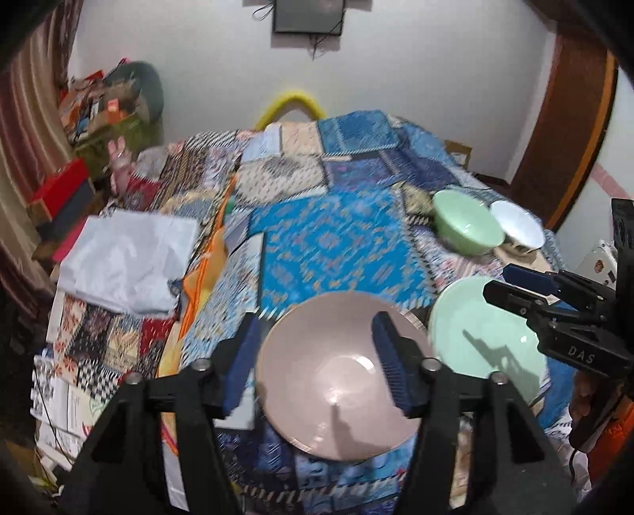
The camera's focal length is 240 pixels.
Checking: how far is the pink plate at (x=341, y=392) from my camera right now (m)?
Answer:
~0.197 metres.
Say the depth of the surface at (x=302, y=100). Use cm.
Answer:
~132.3 centimetres.
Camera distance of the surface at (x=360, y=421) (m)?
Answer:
~0.171 metres.
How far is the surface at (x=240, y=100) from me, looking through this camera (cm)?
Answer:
~127.0 centimetres.
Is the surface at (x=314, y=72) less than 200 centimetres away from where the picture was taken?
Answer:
Yes.
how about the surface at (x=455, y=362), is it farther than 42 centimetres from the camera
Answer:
No.
